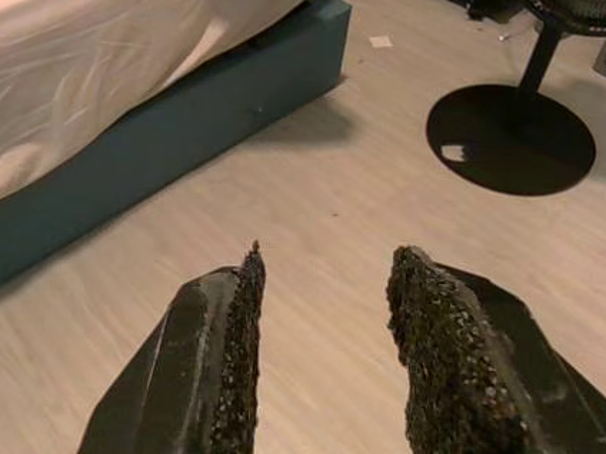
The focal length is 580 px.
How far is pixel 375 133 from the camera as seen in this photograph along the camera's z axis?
1.18 meters

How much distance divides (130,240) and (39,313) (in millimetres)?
187

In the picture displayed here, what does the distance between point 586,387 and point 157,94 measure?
89.7 cm

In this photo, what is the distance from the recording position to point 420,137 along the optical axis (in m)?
1.17

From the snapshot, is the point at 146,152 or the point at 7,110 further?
the point at 146,152

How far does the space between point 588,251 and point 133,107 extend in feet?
2.53

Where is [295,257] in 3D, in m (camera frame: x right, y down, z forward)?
(-0.015, 0.050, 0.953)

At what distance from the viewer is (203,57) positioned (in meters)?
0.88

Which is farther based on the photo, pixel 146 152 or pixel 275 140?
pixel 275 140

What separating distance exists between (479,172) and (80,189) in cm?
71.1

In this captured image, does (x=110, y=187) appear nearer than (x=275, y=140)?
Yes

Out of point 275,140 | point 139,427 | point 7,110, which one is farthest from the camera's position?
point 275,140

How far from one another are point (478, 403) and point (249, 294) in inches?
1.44

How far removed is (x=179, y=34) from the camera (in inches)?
32.61

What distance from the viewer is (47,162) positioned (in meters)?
0.78

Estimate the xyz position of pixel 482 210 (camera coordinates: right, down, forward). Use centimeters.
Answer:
(31.3, -2.9, 104.0)

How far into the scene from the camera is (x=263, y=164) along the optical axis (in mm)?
1100

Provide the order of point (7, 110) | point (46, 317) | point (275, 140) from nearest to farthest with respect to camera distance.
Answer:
point (7, 110)
point (46, 317)
point (275, 140)

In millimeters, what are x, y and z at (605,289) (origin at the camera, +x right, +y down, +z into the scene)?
(473, 98, 938)

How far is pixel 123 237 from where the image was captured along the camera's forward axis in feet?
3.17

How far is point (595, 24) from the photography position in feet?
2.98

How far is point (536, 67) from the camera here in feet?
3.56
